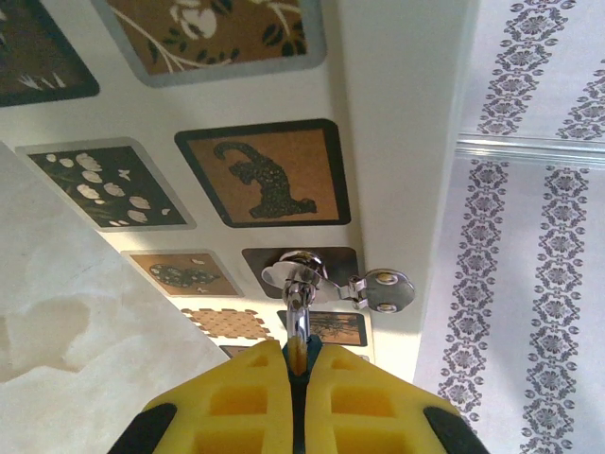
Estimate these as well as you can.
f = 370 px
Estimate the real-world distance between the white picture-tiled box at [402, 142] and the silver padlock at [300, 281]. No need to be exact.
roughly 48 mm

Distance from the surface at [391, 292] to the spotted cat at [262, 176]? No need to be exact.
roughly 46 mm

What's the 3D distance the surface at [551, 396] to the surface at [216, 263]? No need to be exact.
roughly 718 mm

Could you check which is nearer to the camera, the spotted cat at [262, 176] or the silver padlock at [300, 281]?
the spotted cat

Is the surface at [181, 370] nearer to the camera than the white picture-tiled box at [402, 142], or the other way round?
the white picture-tiled box at [402, 142]

